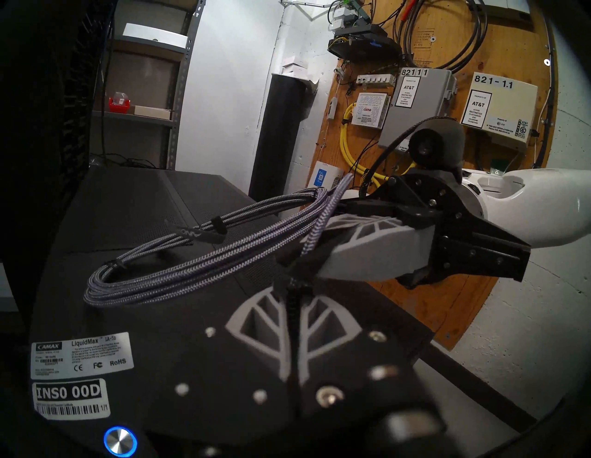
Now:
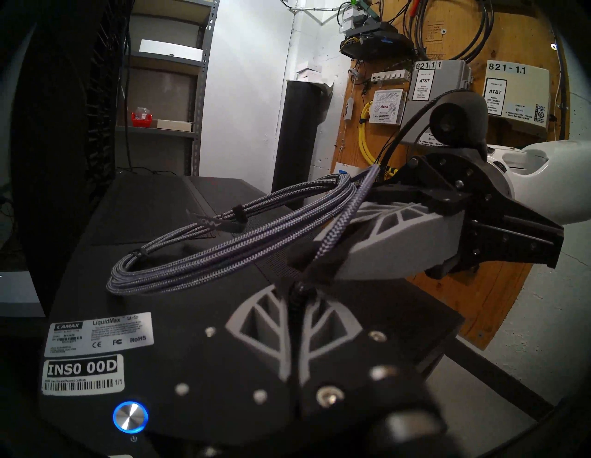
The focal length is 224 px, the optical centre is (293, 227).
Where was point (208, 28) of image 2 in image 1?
[195, 14]
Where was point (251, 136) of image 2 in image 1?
[232, 128]
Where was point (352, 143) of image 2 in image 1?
[334, 142]
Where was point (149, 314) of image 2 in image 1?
[126, 334]
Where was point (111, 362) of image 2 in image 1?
[94, 387]
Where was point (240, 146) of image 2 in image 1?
[220, 137]
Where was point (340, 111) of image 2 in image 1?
[323, 110]
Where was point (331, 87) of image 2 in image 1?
[316, 84]
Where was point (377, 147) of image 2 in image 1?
[358, 149]
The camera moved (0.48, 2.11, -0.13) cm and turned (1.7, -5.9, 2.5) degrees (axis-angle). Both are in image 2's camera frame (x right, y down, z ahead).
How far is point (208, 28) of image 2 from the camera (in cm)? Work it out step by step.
Match in image 1: (195, 14)
Lens distortion: too large to triangulate
Depth by eye ~ 107.8 cm
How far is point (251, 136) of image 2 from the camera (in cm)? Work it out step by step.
Match in image 1: (232, 128)
Lens distortion: small
Corrected for the turn = (232, 128) rotated by (-1.7, 5.9, -2.5) degrees = (253, 140)
Shift in y = 140 - 136 = 4 px, too small to triangulate
Depth by eye ~ 169.0 cm
